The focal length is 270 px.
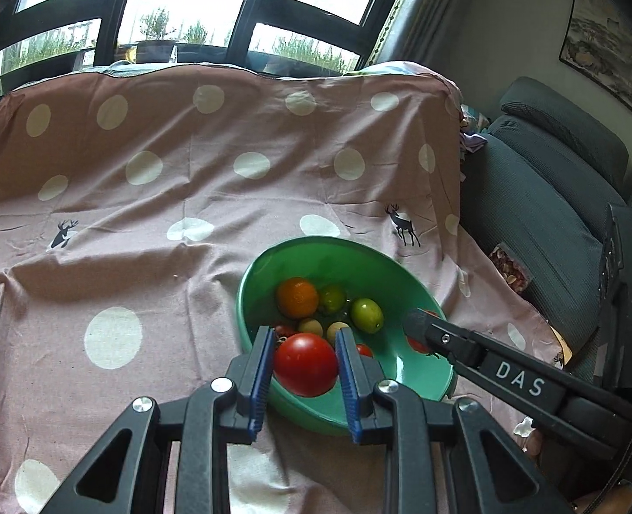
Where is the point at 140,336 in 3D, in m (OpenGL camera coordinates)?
(-0.172, -0.076, -0.212)

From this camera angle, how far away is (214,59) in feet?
2.86

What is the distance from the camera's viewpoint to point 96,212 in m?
0.30

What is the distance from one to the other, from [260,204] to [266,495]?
1.302 feet

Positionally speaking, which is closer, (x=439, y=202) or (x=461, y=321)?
(x=461, y=321)

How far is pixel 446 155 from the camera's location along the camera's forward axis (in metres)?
0.57

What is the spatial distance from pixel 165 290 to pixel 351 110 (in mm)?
535

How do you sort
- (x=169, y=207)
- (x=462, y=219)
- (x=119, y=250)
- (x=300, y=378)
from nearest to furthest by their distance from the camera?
(x=300, y=378) < (x=119, y=250) < (x=169, y=207) < (x=462, y=219)

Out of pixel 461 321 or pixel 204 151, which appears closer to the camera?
pixel 461 321

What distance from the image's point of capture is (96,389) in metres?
0.16

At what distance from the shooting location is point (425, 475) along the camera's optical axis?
0.04m

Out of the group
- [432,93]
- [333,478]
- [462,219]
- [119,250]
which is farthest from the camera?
[462,219]

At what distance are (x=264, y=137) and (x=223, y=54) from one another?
801 millimetres

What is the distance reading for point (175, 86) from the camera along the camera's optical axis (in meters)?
0.40

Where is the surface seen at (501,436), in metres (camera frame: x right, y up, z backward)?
(0.054, -0.050, -0.049)

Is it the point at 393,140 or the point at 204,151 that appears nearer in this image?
the point at 204,151

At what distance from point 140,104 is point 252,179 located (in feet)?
0.94

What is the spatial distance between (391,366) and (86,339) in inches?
12.95

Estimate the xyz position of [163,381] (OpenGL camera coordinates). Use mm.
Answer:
(-134, -108, -189)

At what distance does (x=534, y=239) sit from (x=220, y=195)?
72.8cm

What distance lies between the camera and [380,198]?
532 millimetres

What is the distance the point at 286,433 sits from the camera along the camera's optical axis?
0.625 ft

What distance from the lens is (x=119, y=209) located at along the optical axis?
0.30 metres
